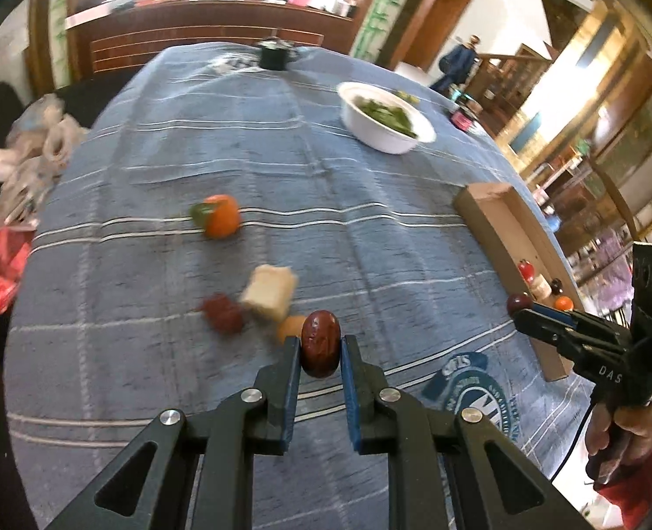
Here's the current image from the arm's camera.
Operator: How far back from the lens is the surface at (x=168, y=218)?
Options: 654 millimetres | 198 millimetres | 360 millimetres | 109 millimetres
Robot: 198 millimetres
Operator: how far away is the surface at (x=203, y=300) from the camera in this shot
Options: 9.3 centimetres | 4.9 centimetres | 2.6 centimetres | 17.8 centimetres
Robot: 17.8 centimetres
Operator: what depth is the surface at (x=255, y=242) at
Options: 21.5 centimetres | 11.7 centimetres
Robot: 21.5 centimetres
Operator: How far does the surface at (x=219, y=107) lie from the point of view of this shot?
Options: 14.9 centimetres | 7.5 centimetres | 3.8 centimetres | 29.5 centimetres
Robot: 29.5 centimetres
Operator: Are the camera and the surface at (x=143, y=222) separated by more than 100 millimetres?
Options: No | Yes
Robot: Yes
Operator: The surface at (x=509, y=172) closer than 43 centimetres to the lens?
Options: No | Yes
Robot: No
